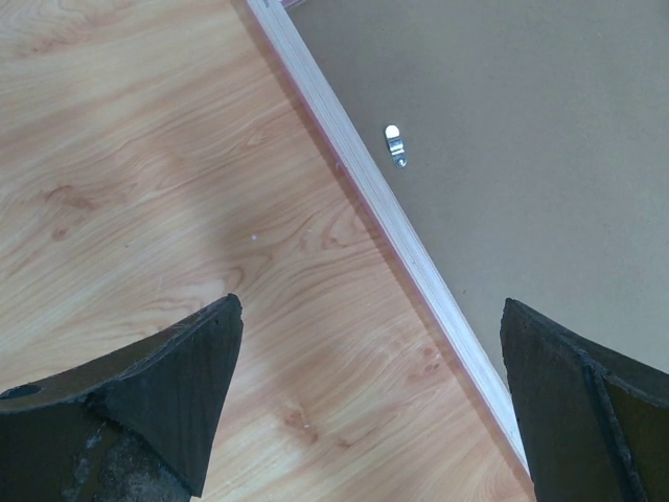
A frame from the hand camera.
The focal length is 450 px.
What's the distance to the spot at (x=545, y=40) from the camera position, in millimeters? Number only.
265
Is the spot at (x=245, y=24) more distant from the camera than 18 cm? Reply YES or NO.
YES
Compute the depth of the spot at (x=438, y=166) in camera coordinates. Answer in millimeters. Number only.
268
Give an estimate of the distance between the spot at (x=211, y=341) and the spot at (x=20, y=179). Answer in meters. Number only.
0.20
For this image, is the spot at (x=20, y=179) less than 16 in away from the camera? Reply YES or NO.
YES
